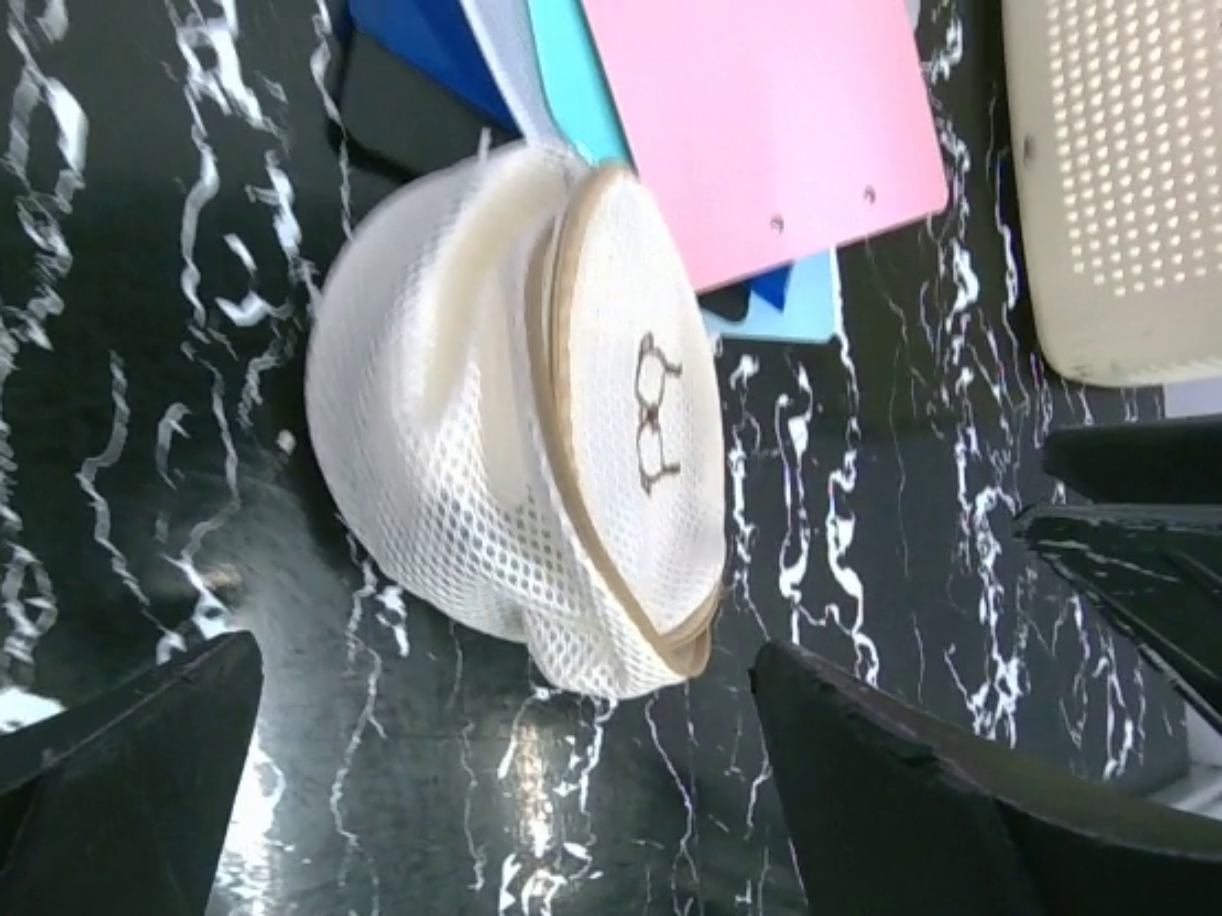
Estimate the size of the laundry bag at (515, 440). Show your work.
Actual size ≈ 16.5 cm
Edge pixels: (515, 146), (515, 639)
Size in pixels = 639 - 146 = 493 px
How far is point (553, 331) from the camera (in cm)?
24.0
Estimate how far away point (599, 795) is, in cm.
37.7
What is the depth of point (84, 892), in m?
0.090
